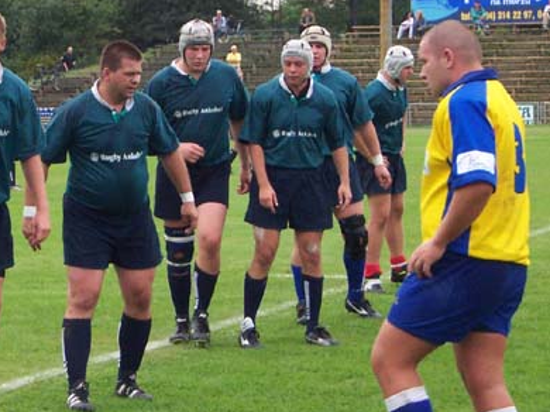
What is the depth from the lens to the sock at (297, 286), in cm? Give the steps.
Edges: (295, 265), (302, 304)
True size across the view ≈ 25.7 cm
Size in the image = √((302 - 295)² + (304 - 265)²) = 40 px
Focal length ≈ 2540 px
Depth = focal length · true size / size in the image = 2540 · 25.7 / 40 = 1632.0 cm
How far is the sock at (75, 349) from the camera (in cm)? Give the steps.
Edges: (73, 318), (73, 389)
True size across the view ≈ 33.5 cm
Size in the image = 389 - 318 = 71 px
Depth = focal length · true size / size in the image = 2540 · 33.5 / 71 = 1198.5 cm
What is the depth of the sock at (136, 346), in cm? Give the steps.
Edges: (135, 318), (125, 378)
True size across the view ≈ 29.7 cm
Size in the image = √((135 - 125)² + (378 - 318)²) = 61 px
Depth = focal length · true size / size in the image = 2540 · 29.7 / 61 = 1236.7 cm
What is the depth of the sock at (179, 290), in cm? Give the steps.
Edges: (179, 263), (180, 319)
True size across the view ≈ 33.4 cm
Size in the image = √((180 - 179)² + (319 - 263)²) = 56 px
Depth = focal length · true size / size in the image = 2540 · 33.4 / 56 = 1514.9 cm
